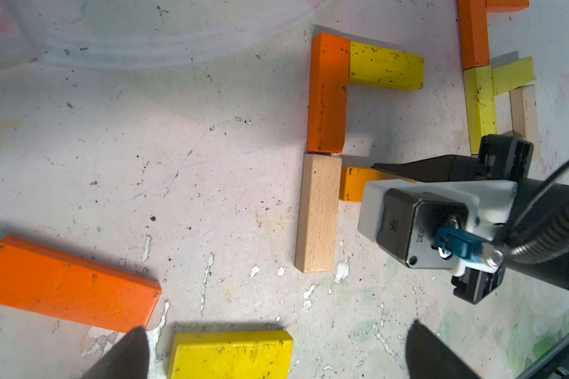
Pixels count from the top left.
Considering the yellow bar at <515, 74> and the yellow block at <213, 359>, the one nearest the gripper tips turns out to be the yellow block.
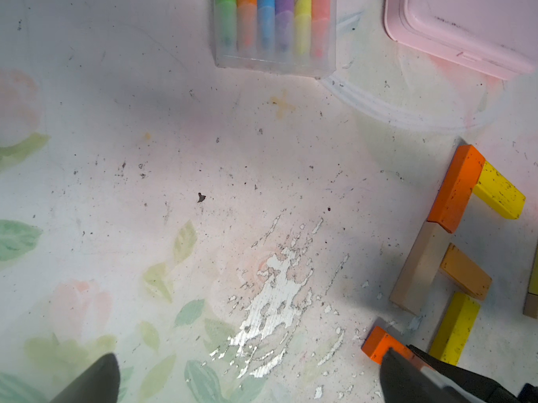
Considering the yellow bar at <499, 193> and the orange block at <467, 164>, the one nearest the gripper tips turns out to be the orange block.
